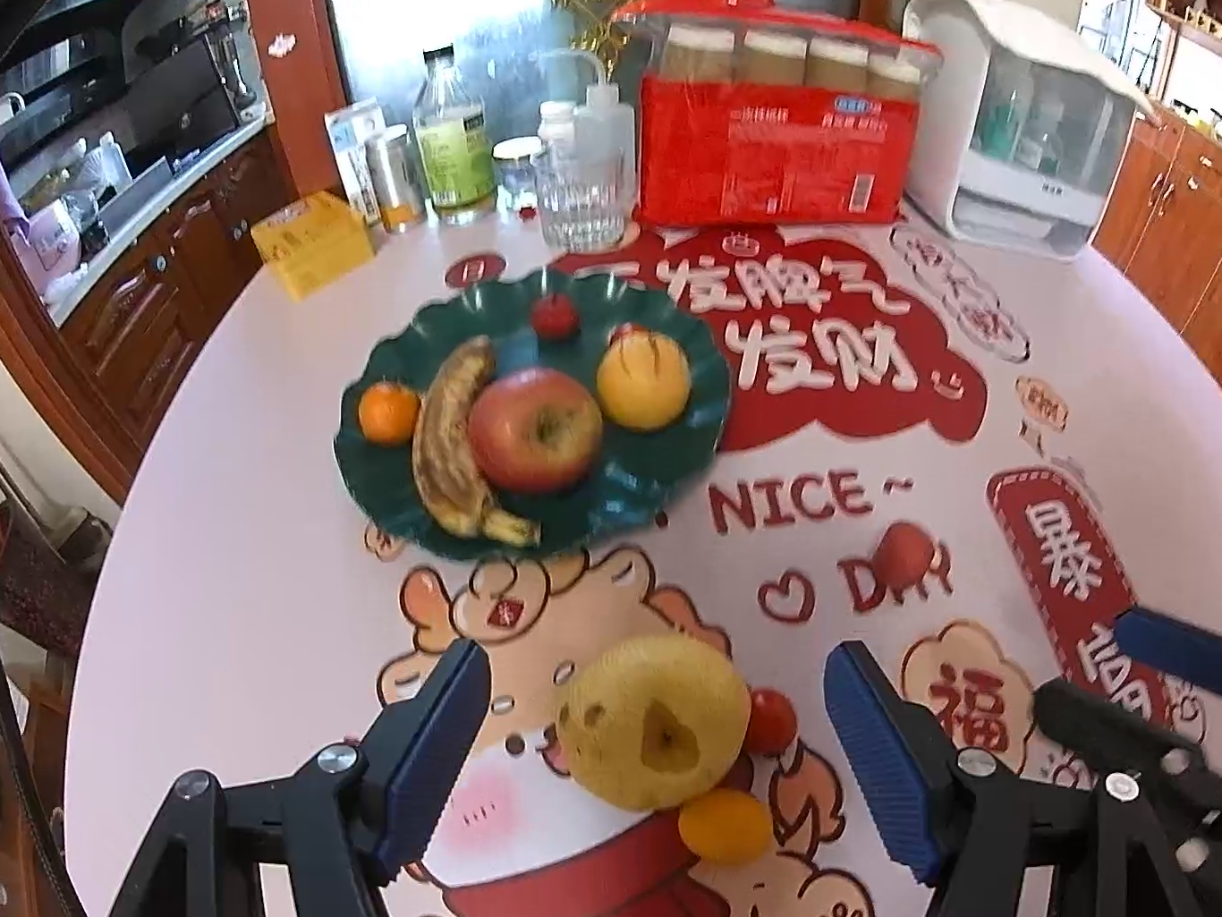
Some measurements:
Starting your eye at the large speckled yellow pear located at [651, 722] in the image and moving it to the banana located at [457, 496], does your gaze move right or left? left
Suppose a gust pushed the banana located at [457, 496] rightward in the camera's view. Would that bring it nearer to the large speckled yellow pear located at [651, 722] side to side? yes
